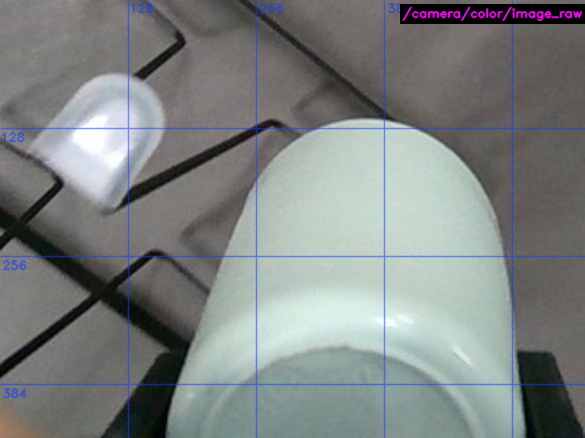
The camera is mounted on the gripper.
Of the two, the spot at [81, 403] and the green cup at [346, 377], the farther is the spot at [81, 403].
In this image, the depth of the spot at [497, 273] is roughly sixteen centimetres.
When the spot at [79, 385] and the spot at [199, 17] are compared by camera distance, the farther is the spot at [79, 385].
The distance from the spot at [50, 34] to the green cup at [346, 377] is twenty-four centimetres.
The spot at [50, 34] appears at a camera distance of thirty-one centimetres.
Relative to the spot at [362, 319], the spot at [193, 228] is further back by twenty-one centimetres.
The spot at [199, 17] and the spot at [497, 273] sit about nineteen centimetres from each other.
